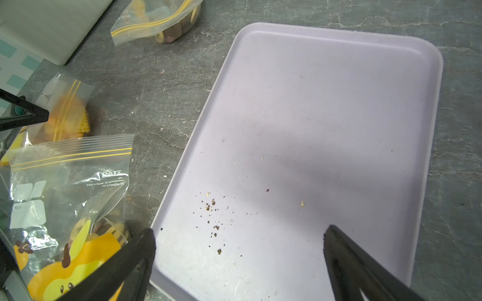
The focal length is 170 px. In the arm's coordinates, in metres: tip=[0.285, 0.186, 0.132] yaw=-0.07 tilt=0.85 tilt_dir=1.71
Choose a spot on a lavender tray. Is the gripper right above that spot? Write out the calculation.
Lavender tray: pixel (339, 104)
Spot straight below the gripper: (260, 226)
Gap right in the picture ≈ 0.110 m
Gap up in the picture ≈ 0.140 m
Picture right, in the arm's axes = (cos(yaw), sin(yaw)) = (cos(-0.07), sin(-0.07)) = (0.998, -0.070)
Picture up, in the arm's axes = (-sin(yaw), cos(yaw)) = (0.070, 0.998)
Move = gap right · picture right + gap up · picture up = 0.110 · (0.998, -0.070) + 0.140 · (0.070, 0.998) = (0.120, 0.132) m
Goal = tip + move = (0.285, 0.186) + (0.120, 0.132) = (0.405, 0.318) m
Length of the move = √(0.120² + 0.132²) = 0.178 m
Lined up (within 0.02 m)? 0.178 ≥ 0.02, so no
